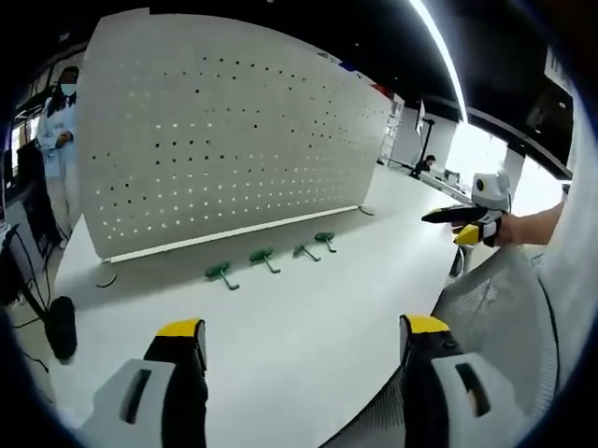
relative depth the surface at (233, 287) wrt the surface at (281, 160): -10 centimeters
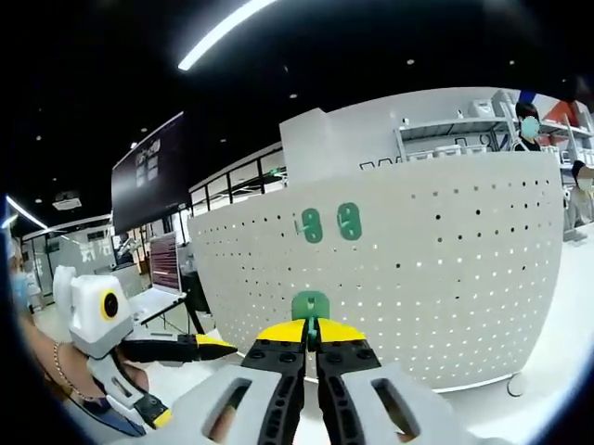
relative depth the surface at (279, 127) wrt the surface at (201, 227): 249 centimeters
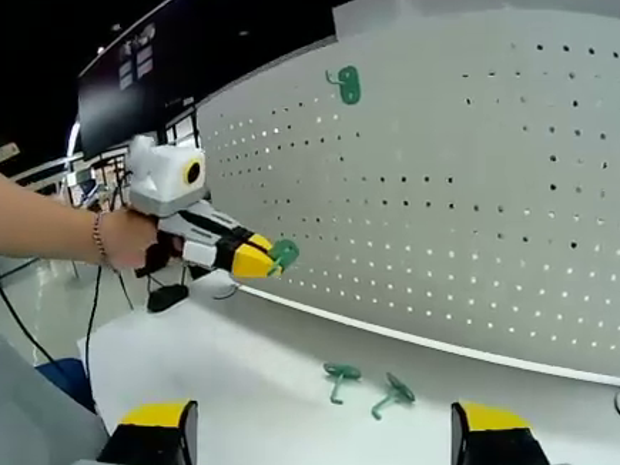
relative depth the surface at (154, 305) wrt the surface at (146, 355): 15 centimeters
